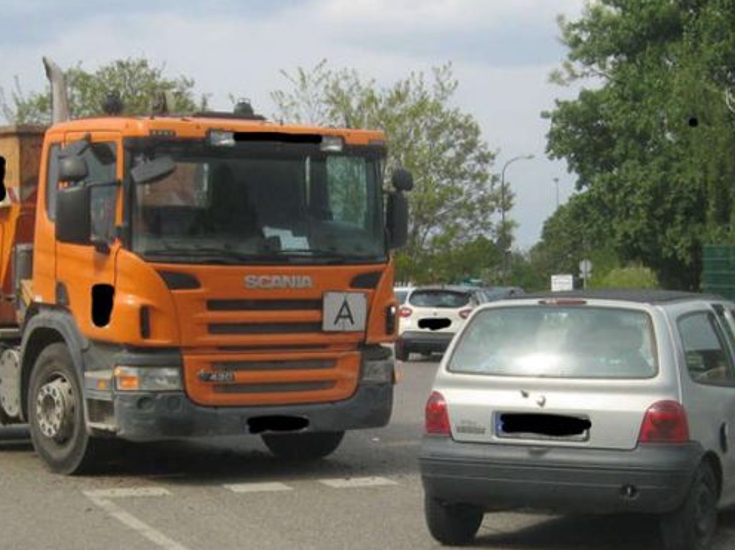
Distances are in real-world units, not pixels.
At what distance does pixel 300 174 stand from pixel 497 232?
60845 millimetres

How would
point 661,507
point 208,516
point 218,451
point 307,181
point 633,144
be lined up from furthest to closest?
1. point 633,144
2. point 218,451
3. point 307,181
4. point 208,516
5. point 661,507

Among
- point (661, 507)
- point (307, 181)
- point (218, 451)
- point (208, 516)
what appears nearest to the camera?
point (661, 507)

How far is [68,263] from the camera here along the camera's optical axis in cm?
1300

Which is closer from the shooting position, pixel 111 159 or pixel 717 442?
pixel 717 442

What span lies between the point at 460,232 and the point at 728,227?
93.5ft

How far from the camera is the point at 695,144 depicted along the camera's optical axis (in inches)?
1612

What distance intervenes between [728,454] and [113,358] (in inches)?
200

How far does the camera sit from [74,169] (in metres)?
12.5

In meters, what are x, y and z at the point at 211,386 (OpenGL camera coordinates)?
(-1.23, -0.87, -12.63)

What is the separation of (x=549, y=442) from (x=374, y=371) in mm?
4372

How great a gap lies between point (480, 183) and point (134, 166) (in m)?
58.9

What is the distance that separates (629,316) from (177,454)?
6806 millimetres

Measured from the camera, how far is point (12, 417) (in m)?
14.3

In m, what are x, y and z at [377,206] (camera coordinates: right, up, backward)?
(0.08, 0.57, -13.51)

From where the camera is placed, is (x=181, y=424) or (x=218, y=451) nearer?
(x=181, y=424)

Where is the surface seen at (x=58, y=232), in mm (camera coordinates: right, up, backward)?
(-2424, 337, -12633)

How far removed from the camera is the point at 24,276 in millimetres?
14157

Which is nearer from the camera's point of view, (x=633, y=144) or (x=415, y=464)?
(x=415, y=464)

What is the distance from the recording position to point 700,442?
29.8 feet

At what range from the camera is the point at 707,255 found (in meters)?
27.3

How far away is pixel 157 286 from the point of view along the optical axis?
484 inches

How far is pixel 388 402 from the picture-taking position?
13.5 m
